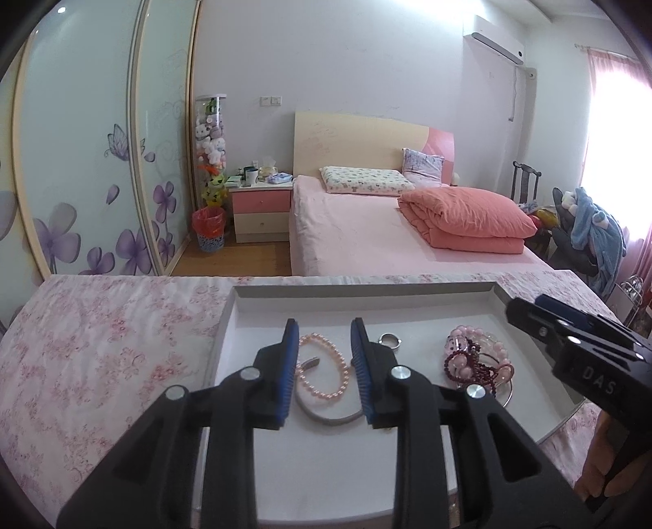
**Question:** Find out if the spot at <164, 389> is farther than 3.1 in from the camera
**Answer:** yes

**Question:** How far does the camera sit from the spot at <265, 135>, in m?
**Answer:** 1.814 m

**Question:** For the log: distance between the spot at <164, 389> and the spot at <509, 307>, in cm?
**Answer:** 27.3 cm

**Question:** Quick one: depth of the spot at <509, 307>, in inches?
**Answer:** 5.1 in

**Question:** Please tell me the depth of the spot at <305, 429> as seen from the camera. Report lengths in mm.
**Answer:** 155 mm

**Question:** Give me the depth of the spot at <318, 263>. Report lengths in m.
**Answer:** 0.942 m

